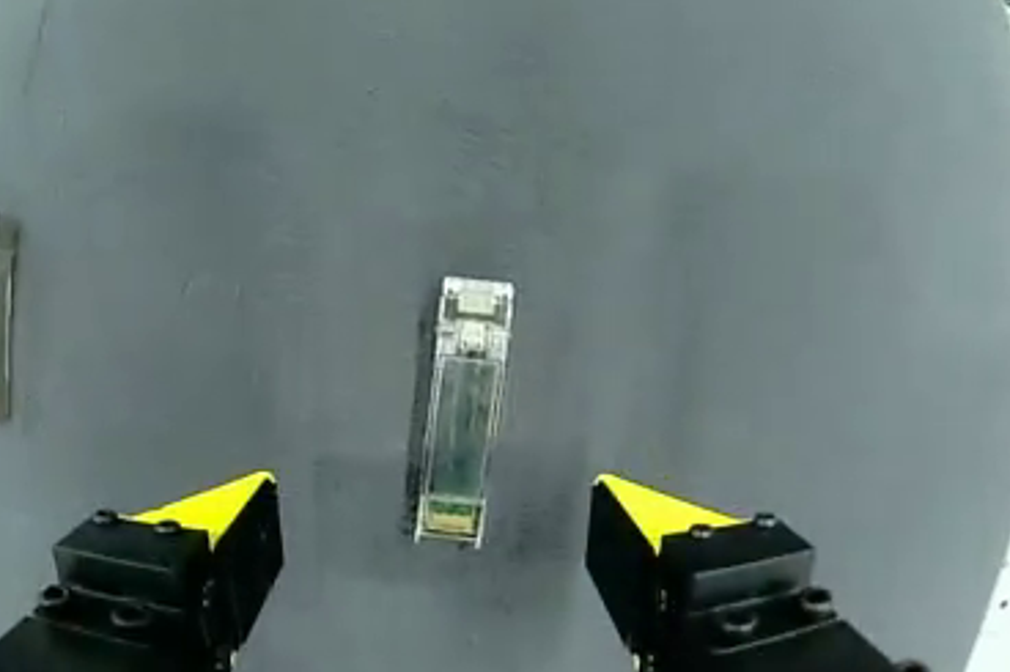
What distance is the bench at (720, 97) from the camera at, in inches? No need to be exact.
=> 5 in
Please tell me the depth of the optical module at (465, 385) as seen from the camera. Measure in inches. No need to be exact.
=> 5 in
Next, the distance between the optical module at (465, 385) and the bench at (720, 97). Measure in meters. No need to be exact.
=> 0.09 m
